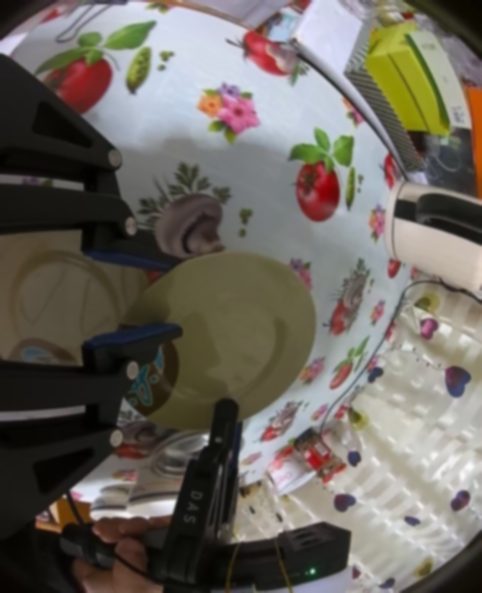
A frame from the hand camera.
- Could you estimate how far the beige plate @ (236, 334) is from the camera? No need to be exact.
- 16 centimeters.
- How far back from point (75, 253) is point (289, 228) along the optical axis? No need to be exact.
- 8 centimeters.
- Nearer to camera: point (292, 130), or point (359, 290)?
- Point (292, 130).
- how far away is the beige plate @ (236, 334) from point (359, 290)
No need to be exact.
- 24 centimeters.
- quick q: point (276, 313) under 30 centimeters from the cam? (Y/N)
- Y.
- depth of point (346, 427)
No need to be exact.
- 47 centimeters.
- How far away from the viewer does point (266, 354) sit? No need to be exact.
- 17 centimeters.
